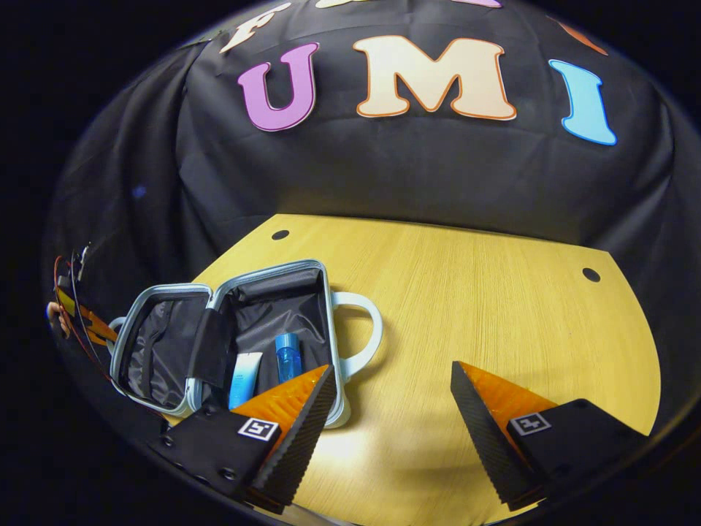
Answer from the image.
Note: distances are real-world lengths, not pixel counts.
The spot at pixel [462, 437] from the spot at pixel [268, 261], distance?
About 0.587 m apart.
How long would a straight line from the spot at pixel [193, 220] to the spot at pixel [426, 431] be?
1.233 m or so.
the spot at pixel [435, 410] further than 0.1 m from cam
Yep
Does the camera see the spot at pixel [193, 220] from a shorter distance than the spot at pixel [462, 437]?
Nope
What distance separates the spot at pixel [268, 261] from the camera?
I'd say 0.591 m.
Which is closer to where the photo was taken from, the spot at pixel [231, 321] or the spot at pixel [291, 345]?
That's the spot at pixel [291, 345].
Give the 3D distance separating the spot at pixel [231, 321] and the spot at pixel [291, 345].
roughly 0.144 m
